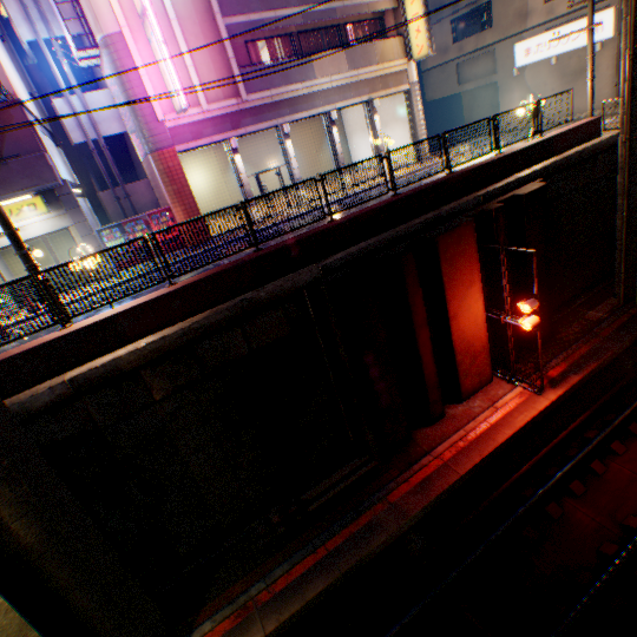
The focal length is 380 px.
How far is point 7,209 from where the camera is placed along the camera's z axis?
1494 centimetres

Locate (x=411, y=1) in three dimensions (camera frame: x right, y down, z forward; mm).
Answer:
(4850, -16608, 18714)

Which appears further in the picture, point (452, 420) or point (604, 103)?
point (604, 103)

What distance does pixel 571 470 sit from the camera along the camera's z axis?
429 inches

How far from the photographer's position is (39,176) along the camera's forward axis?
565 inches

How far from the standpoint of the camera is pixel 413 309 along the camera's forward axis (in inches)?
422

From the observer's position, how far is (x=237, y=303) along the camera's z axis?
896cm

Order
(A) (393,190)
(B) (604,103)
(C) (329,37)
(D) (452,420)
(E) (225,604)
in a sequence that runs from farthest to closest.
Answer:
1. (C) (329,37)
2. (B) (604,103)
3. (D) (452,420)
4. (A) (393,190)
5. (E) (225,604)

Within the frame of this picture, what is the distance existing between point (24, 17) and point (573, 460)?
92.7ft

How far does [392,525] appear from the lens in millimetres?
9927

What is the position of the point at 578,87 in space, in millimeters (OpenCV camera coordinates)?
(16465, -14627, 22703)

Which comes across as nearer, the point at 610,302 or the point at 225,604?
the point at 225,604

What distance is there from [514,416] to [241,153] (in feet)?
74.6

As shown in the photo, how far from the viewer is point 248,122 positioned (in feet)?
59.0

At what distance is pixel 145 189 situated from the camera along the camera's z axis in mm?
21172

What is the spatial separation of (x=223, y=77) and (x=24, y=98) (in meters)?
8.24

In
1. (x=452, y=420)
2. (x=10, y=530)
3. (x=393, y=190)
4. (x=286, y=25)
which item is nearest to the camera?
(x=10, y=530)

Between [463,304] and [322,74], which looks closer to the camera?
[463,304]

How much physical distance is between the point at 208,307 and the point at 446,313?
6.95 meters

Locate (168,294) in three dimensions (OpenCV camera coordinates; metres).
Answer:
(-3.37, -0.57, 8.54)

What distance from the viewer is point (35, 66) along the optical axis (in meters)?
24.9

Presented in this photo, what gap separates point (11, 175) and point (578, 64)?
30.5 m

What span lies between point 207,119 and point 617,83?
23.2m
